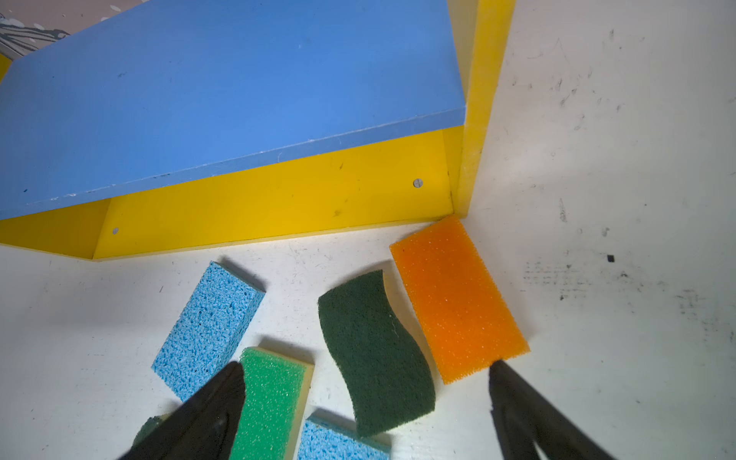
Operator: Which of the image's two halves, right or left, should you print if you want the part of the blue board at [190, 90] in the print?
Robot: left
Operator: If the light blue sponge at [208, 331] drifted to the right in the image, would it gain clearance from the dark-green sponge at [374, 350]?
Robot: no
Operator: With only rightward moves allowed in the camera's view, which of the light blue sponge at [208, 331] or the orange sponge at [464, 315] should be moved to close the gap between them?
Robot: the light blue sponge
